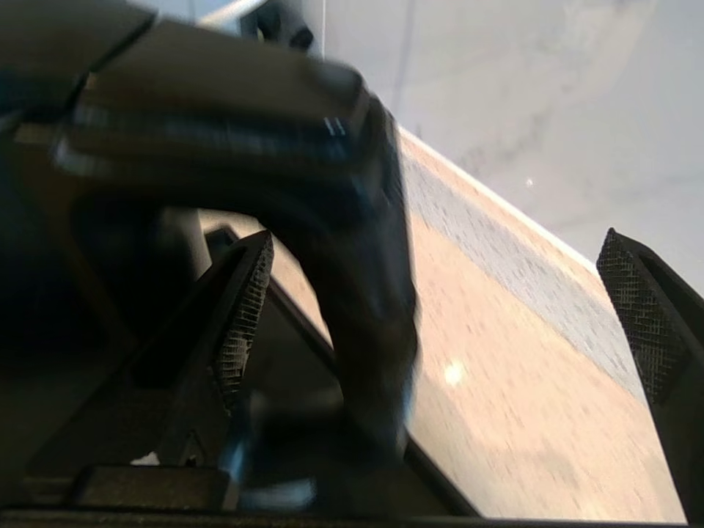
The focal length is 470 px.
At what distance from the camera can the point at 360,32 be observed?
35.6 centimetres

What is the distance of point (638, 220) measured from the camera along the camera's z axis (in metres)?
0.23

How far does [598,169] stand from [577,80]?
1.81 inches

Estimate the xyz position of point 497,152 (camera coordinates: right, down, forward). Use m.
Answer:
(0.092, -0.071, 0.290)

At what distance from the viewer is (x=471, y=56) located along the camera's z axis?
0.897 feet

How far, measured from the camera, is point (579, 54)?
0.707 ft

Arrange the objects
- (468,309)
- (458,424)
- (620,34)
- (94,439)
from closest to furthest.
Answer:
(94,439) < (620,34) < (458,424) < (468,309)

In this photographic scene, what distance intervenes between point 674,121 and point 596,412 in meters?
0.16

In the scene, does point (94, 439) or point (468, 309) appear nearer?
point (94, 439)

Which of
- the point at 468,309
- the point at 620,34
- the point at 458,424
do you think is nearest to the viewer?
the point at 620,34

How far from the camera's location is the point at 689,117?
185 millimetres

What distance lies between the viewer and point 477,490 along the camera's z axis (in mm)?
217

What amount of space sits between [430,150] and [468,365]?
163 mm

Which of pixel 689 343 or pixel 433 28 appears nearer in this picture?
pixel 689 343

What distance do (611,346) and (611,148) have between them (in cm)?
11.5

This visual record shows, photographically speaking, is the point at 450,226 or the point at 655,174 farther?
the point at 450,226

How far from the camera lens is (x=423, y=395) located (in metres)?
0.25

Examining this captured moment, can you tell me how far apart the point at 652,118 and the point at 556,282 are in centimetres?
11.4

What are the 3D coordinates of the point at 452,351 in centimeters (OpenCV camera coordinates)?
(5.9, 5.2, 27.4)

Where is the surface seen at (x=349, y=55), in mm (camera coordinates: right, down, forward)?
(-2, -169, 380)

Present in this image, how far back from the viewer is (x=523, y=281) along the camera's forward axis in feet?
0.98

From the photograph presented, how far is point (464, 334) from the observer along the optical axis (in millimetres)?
283

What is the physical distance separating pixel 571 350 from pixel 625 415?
4.6cm
